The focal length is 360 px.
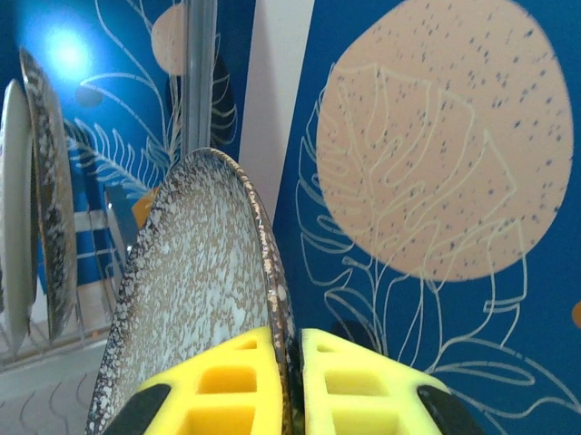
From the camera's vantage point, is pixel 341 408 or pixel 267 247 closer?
pixel 341 408

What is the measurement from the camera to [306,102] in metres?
0.400

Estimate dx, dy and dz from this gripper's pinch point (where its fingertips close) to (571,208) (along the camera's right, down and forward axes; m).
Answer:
(0.172, -0.039, 0.123)

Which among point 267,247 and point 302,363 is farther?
point 267,247

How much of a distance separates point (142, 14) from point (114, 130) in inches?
6.80

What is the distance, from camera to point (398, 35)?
29.2cm

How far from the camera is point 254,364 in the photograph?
7.1 cm

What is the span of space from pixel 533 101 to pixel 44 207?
32.7 centimetres

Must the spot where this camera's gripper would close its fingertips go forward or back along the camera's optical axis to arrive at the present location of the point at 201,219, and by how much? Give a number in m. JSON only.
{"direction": "forward", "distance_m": 0.097}

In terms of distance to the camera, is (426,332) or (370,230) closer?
(426,332)

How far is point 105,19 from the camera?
0.475m

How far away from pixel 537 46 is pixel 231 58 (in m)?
0.395

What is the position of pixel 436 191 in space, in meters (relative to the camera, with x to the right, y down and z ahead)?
(0.120, -0.021, 0.290)

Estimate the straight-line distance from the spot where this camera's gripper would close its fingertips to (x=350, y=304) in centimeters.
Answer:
32.0

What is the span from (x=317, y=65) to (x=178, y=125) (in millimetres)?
323

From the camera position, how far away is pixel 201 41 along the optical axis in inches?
20.88

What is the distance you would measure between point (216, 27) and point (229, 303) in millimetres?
492

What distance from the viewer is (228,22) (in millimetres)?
493

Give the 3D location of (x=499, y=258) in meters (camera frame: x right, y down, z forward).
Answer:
(0.153, 0.030, 0.257)

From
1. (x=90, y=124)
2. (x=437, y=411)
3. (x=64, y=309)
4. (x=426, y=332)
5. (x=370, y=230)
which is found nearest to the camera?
(x=437, y=411)

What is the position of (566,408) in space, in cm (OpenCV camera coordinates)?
(18.8, 12.9, 23.9)

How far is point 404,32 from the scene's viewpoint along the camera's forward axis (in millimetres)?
287

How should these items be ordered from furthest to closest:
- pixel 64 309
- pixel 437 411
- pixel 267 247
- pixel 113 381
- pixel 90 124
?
pixel 90 124 > pixel 64 309 > pixel 113 381 > pixel 267 247 > pixel 437 411

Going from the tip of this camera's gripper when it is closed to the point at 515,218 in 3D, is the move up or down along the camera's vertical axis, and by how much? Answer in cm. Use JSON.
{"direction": "up", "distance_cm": 3.3}

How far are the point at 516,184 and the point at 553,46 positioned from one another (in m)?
0.085

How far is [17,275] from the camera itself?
253mm

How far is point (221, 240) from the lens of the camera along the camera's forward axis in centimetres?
16.9
